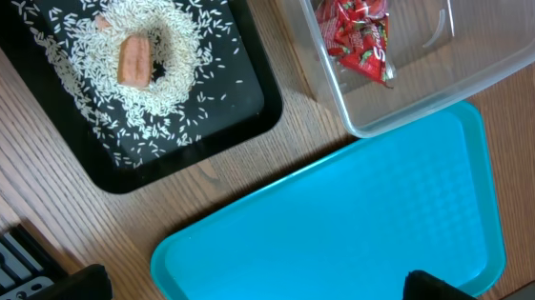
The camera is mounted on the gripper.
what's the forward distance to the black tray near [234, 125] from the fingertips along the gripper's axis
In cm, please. 23.4
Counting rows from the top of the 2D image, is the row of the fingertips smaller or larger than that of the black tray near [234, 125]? larger
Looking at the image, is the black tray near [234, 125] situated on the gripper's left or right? left
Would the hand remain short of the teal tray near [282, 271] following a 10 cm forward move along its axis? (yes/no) yes
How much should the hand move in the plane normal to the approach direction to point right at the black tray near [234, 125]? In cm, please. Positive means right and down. -2.4, 2.3
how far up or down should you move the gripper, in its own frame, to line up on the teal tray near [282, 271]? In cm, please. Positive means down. 21.2
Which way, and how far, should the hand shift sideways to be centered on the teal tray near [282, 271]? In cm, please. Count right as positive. 3.1
